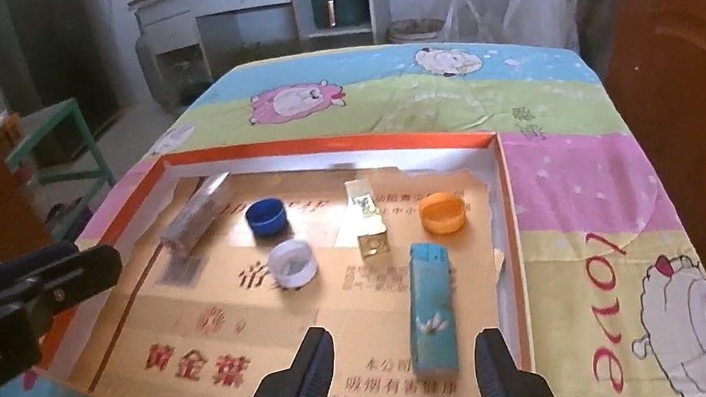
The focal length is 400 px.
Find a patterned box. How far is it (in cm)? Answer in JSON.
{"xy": [195, 215], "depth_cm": 27.2}
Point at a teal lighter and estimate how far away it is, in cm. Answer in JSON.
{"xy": [431, 306], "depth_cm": 20.9}
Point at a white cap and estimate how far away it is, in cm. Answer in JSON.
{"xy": [293, 264], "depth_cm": 24.1}
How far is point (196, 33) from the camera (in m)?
1.499
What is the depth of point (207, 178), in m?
0.335
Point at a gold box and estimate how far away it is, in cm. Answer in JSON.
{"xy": [367, 225], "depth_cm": 24.6}
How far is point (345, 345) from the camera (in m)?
0.210
